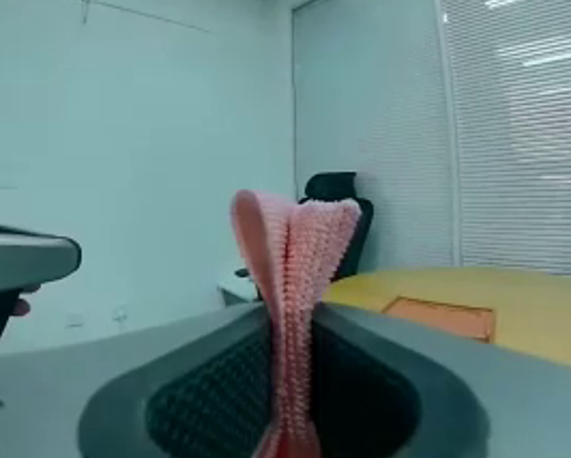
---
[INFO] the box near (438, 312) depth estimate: 0.73 meters.
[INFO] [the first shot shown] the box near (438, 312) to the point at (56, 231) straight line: 1.83 meters.
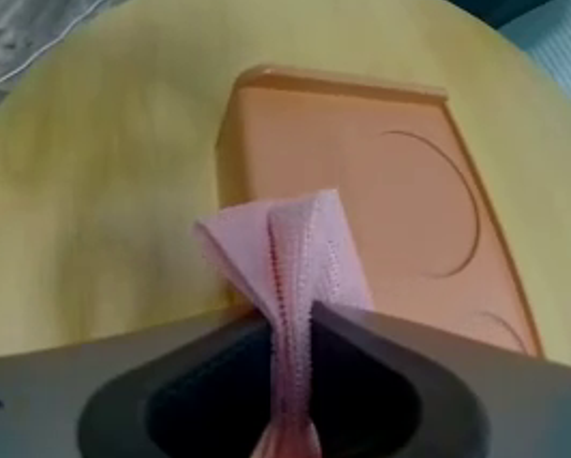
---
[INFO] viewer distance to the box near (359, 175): 0.16 meters.
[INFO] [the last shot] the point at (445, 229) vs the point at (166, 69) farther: The point at (166, 69).
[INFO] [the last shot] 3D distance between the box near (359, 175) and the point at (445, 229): 0.06 meters.
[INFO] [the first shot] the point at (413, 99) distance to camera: 1.54 meters.
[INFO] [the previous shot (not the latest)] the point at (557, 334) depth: 0.65 meters.
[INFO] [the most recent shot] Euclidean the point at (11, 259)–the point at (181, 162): 0.12 meters.
